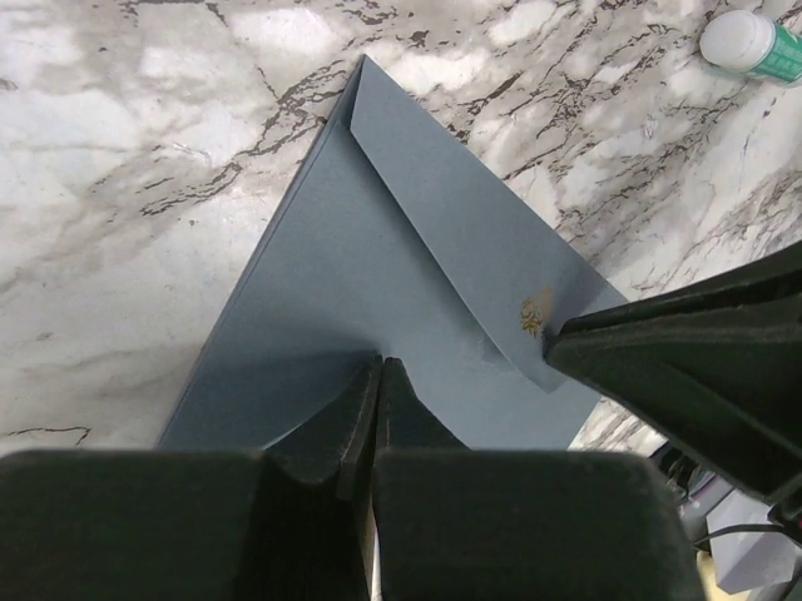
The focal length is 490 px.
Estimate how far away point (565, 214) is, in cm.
18.0
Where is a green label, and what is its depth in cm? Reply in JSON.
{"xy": [781, 63], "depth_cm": 19.0}
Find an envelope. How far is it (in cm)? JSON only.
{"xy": [399, 251], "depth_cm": 13.9}
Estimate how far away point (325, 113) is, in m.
0.109
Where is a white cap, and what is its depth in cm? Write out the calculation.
Location: (736, 40)
Edges: (705, 28), (768, 51)
Size in pixels = sqrt((768 - 705)^2 + (51 - 28)^2) = 67 px
Real size: about 2.4 cm
Depth = focal length * real size / size in pixels = 490 * 2.4 / 67 = 17.6 cm
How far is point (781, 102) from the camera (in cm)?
25.1
